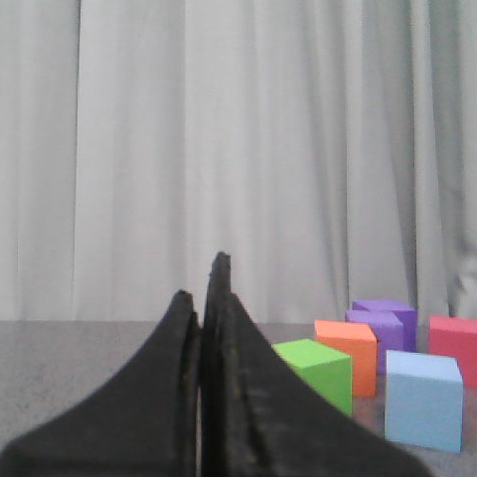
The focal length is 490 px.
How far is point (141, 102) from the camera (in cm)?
78.4
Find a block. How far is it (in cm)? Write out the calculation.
Location: (424, 385)
Opposite edges: (422, 445), (426, 355)
Apparent span = √((426 - 422)² + (445 - 355)²) = 90 px
Actual span ≈ 7.8 cm
Depth = focal length · actual span / apparent span = 490 · 7.8 / 90 = 42.5 cm
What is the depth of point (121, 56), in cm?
77.9
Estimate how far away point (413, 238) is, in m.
0.792
